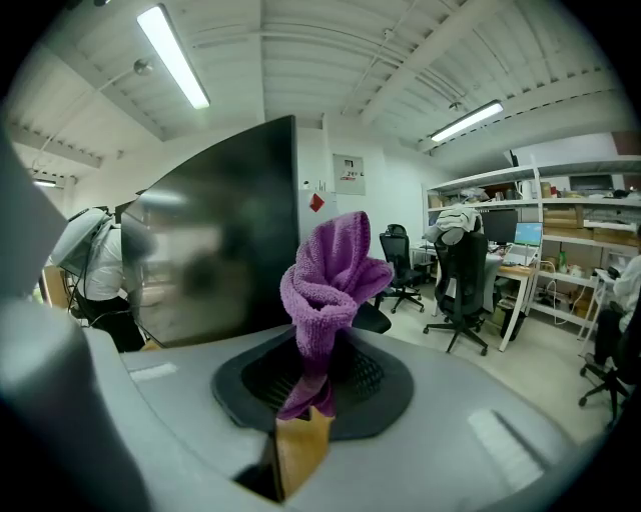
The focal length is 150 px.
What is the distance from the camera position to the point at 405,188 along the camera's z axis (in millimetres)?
2250

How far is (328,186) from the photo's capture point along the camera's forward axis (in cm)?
183.7

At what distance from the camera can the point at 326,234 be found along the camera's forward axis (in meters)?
0.104

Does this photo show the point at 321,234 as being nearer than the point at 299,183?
Yes

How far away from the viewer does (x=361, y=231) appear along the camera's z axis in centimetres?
10.0

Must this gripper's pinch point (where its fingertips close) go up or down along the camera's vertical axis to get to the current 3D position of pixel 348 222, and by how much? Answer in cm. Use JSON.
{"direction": "up", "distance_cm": 7.4}

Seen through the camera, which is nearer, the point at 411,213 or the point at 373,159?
the point at 373,159

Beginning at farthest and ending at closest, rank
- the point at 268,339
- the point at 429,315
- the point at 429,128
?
the point at 429,128, the point at 429,315, the point at 268,339

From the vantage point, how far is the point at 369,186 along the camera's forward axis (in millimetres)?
1949

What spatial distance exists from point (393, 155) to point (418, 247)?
62.58 inches

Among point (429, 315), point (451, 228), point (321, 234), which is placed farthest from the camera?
point (429, 315)

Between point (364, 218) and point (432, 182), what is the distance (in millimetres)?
3439

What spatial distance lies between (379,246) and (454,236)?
1316mm

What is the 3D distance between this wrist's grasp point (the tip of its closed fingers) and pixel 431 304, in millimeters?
2225

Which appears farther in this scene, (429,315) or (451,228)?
(429,315)

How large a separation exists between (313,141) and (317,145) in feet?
0.275

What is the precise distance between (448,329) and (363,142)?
255.6 centimetres

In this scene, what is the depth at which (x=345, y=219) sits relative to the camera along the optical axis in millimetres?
102

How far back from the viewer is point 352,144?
71.38 inches

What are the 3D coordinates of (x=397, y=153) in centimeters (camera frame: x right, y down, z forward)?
(132.0, -171.8, 215.5)

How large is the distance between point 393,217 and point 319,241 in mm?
2379

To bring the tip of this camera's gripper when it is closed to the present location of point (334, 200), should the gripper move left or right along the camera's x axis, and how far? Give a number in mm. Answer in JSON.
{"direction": "right", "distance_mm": 151}

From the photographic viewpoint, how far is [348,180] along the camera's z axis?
6.128 ft

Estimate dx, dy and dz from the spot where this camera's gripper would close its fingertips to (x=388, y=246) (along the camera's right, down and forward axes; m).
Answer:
(0.855, -0.138, 1.686)

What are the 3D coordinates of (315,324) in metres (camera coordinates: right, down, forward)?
(-0.002, 0.037, 0.074)

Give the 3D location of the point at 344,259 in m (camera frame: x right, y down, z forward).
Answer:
(0.016, 0.004, 0.102)

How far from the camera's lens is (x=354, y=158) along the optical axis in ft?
6.051
